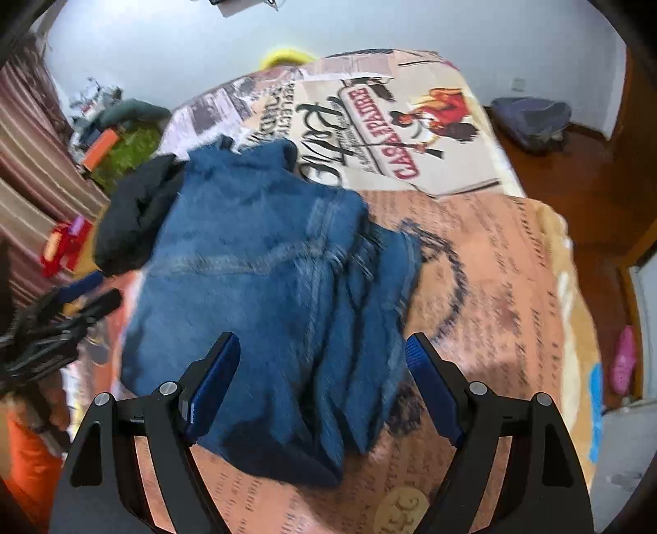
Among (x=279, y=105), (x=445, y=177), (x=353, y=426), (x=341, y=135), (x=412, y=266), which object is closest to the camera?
(x=353, y=426)

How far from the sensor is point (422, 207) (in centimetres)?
26.8

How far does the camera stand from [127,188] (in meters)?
0.398

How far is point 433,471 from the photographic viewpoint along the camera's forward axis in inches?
3.96

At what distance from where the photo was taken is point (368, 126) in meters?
0.387

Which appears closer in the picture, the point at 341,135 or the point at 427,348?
the point at 427,348

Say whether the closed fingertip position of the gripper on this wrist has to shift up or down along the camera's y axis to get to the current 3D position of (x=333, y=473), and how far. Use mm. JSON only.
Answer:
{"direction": "down", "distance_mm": 78}

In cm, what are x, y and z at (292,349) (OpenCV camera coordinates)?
(-1.6, 4.6, 14.5)

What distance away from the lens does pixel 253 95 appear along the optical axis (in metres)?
0.501

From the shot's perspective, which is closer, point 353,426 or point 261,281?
point 353,426

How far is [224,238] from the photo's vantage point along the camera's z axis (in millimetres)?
205

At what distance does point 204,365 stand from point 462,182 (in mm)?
360

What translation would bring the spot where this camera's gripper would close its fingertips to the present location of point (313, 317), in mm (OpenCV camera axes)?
(-5, -9, 25)

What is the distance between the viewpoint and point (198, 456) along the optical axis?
14.9 centimetres

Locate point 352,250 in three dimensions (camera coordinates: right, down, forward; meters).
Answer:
(0.023, -0.015, 0.180)

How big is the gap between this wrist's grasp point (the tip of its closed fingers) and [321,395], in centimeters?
3.4

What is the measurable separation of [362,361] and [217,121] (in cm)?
60.9

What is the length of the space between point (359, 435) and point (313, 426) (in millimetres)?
27

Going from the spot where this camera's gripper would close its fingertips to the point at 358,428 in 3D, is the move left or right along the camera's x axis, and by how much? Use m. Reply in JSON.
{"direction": "right", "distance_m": 0.020}

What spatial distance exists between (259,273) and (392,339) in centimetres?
10.2

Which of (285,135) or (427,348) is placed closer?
(427,348)

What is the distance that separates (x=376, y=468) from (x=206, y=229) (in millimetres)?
232

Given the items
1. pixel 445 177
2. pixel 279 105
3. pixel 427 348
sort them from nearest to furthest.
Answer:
pixel 427 348
pixel 445 177
pixel 279 105

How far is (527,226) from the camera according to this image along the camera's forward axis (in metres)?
0.187

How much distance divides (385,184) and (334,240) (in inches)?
6.28

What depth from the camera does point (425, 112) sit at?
36.6 cm

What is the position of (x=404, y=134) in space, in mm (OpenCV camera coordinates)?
(138, -226, 356)
